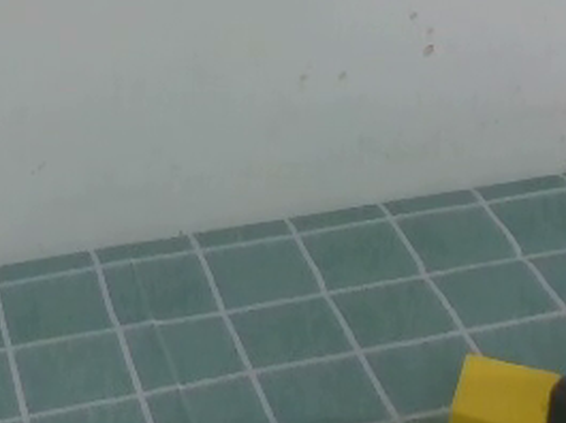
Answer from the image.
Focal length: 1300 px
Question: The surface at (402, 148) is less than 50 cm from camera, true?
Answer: no

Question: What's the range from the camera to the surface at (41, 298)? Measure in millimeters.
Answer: around 649 mm

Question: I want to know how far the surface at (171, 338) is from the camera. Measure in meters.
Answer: around 0.627 m

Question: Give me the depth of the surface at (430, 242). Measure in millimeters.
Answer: around 702 mm

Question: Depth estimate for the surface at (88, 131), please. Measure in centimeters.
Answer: around 64.3 cm

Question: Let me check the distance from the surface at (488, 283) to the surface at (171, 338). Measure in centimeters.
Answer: around 16.5 cm

